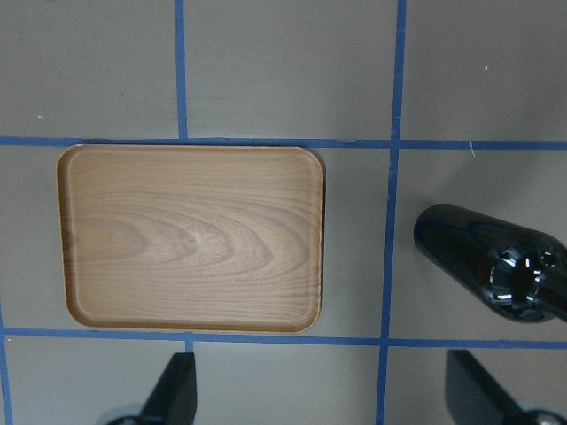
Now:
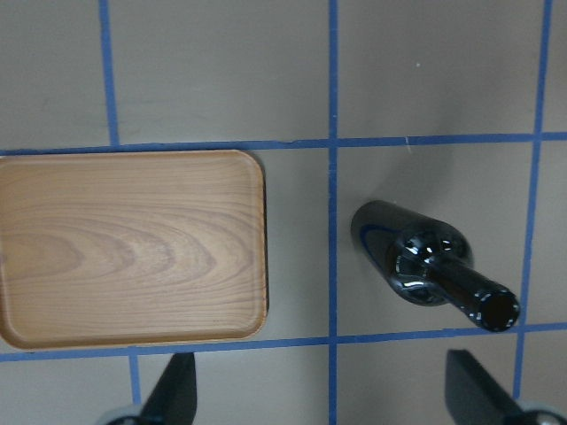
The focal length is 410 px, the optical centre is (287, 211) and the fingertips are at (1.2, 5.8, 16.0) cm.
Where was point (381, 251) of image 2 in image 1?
[461, 258]
